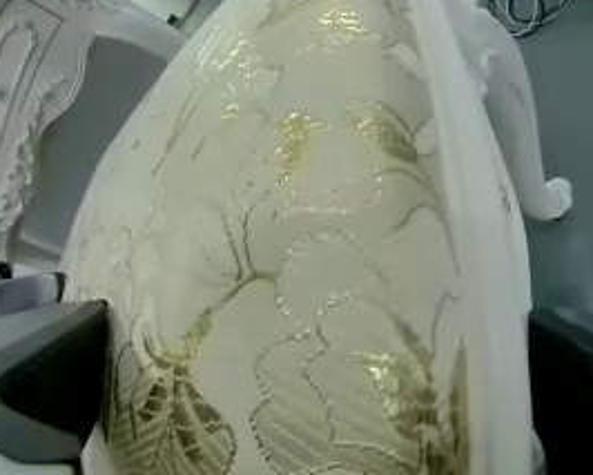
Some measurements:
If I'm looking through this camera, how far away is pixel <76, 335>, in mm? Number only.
78
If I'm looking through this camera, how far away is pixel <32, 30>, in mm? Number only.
486
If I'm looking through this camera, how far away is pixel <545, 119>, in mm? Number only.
401
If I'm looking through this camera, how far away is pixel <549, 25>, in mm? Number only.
388
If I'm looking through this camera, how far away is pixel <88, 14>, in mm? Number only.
523
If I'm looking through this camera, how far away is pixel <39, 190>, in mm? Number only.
696
